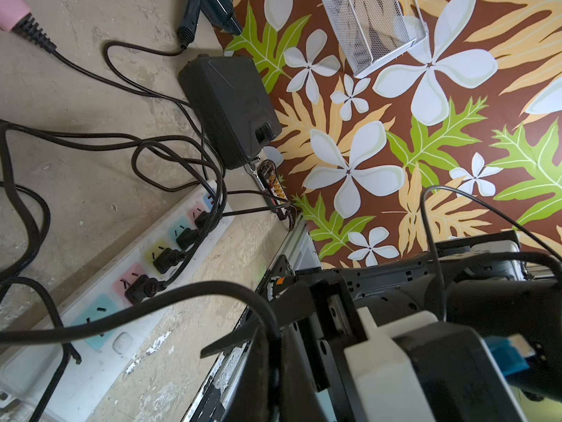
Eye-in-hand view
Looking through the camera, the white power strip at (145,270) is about 0.267 metres away.
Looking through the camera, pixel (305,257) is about 0.718 metres away.
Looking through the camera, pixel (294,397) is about 0.062 metres away.
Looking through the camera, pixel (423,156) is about 0.580 metres away.
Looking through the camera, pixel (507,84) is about 0.479 metres away.
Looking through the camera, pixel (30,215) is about 0.212 metres away.
